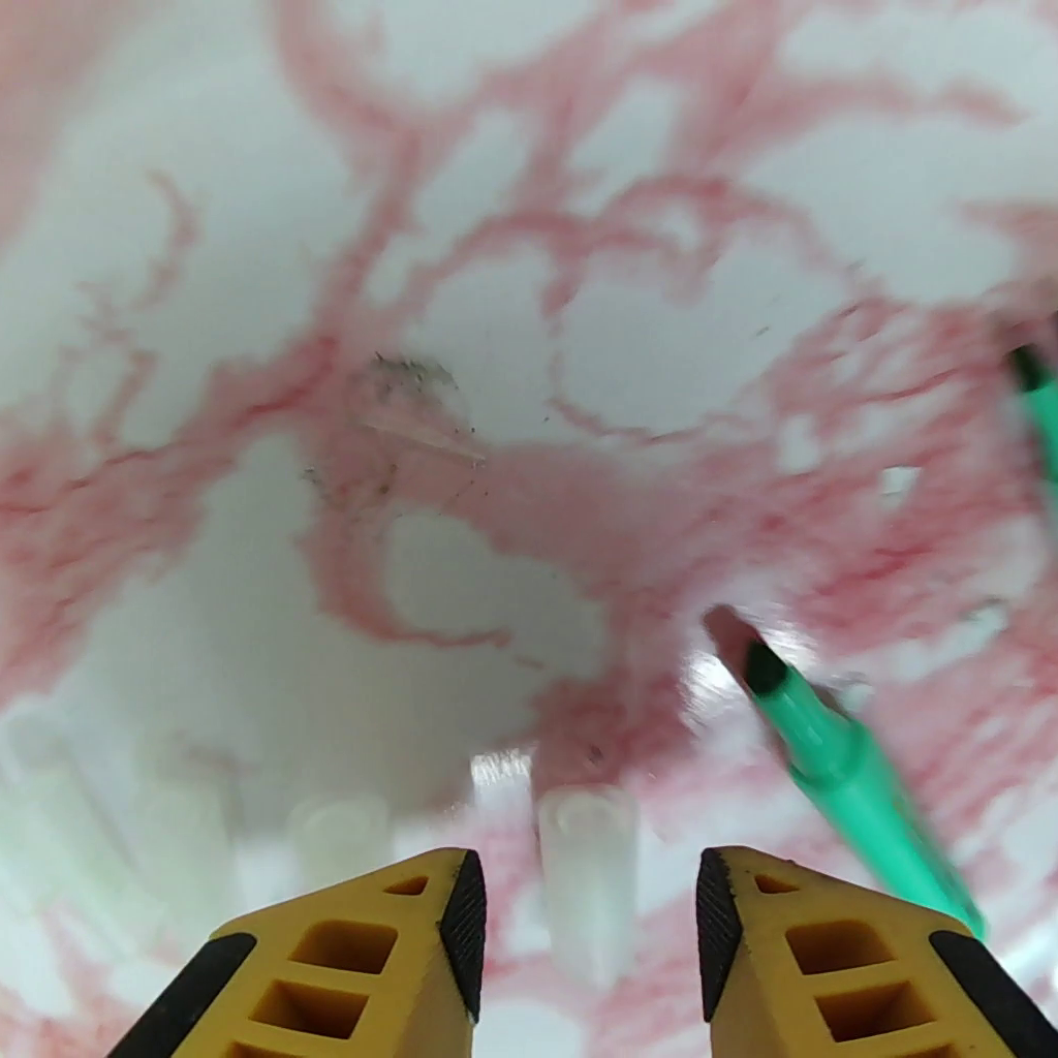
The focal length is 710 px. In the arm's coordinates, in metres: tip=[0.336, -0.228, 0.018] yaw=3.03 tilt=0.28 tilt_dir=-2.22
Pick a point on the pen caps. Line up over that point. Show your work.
Pen caps: at (582, 816)
Going straight down, the gripper lands at: (538, 804)
Error right in the picture ≈ 0.007 m
Error up in the picture ≈ -0.003 m
Picture right, in the arm's axes = (cos(yaw), sin(yaw)) = (cos(3.03), sin(3.03)) = (-0.994, 0.111)
Picture up, in the arm's axes = (-sin(yaw), cos(yaw)) = (-0.111, -0.994)
Move = error right * picture right + error up * picture up = 0.007 * (-0.994, 0.111) + (-0.003) * (-0.111, -0.994) = (-0.007, 0.004) m
New position = tip + move = (0.336, -0.228) + (-0.007, 0.004) = (0.329, -0.224) m
Distance to move = sqrt((-0.007)^2 + 0.004^2) = 0.008 m
Lined up already (within 0.02 m)? 0.008 < 0.02, so yes
